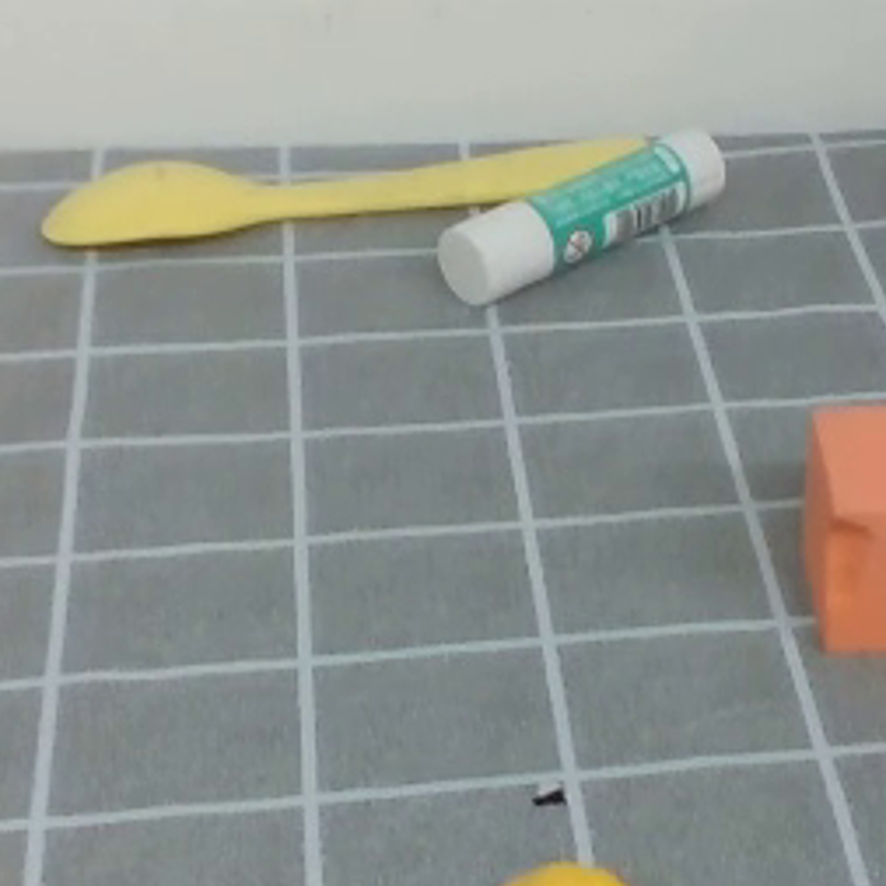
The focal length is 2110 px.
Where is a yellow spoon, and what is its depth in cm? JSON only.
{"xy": [145, 201], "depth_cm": 55.9}
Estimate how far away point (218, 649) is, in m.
0.436
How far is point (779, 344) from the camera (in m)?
0.526
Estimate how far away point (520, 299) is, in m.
0.539
